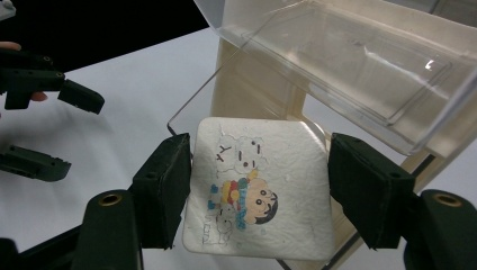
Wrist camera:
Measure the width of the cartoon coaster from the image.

5.0 cm.

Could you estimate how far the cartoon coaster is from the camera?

8.5 cm.

